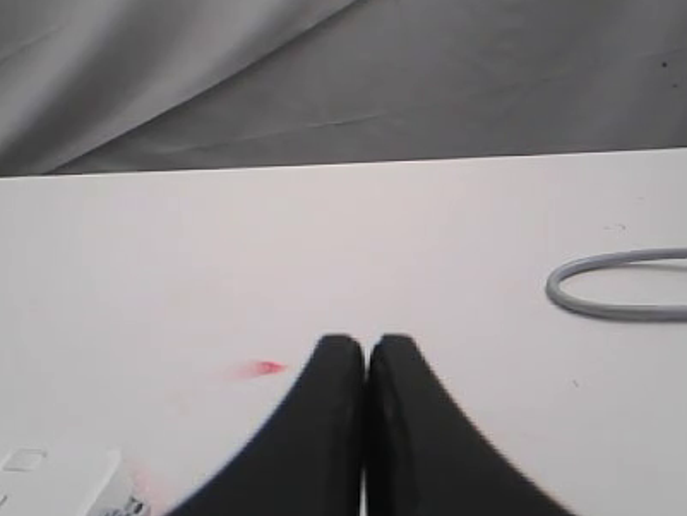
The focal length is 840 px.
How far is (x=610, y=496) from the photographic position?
1.184ft

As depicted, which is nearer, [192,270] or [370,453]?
[370,453]

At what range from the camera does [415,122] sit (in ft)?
3.767

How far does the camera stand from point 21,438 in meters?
0.461

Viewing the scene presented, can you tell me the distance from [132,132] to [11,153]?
192 mm

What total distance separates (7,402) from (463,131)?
785 millimetres

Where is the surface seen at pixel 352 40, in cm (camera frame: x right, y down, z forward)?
(1.1, -28.8, 109.9)

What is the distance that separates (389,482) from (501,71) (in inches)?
41.82

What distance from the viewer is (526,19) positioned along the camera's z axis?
3.460 feet

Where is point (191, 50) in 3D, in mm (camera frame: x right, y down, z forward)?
(-207, -282, 1136)

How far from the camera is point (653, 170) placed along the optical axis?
1.974 feet

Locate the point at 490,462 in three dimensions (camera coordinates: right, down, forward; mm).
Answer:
(14, 20, 84)

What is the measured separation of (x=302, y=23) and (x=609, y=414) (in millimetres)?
811

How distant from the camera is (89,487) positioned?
38.1 cm

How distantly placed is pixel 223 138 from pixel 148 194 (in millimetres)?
498

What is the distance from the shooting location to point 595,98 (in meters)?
1.093

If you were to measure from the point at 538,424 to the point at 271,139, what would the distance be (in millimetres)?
853

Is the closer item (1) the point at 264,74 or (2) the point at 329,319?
(2) the point at 329,319

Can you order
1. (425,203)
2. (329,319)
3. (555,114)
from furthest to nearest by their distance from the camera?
(555,114)
(425,203)
(329,319)

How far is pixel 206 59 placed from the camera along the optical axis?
3.741 ft

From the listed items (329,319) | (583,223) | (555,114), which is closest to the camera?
(329,319)

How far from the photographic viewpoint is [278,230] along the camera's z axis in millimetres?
626

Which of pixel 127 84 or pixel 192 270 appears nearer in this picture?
pixel 192 270
